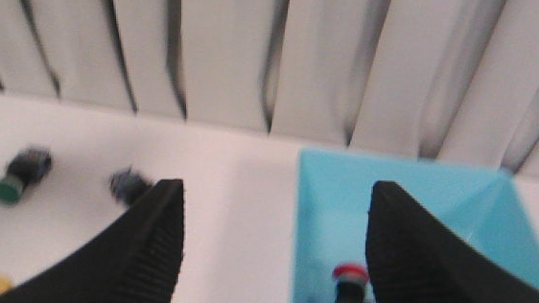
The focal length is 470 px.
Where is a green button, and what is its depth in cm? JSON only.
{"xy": [6, 188], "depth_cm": 56.0}
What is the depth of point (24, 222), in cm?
55.3
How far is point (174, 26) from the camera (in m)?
0.604
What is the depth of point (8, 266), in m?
0.507
